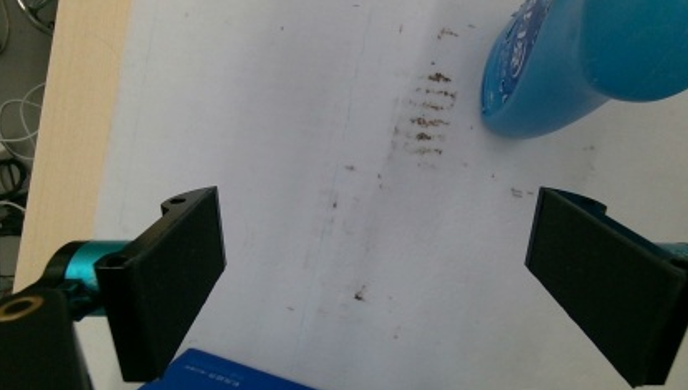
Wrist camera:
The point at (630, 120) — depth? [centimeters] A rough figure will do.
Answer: 25 cm
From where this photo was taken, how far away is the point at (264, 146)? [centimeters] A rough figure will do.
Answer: 29 cm
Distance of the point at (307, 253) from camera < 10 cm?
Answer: No
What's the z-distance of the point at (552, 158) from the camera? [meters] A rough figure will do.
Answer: 0.26 m
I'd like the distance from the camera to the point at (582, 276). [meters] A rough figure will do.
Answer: 0.08 m
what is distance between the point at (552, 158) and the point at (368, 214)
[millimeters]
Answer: 142 mm
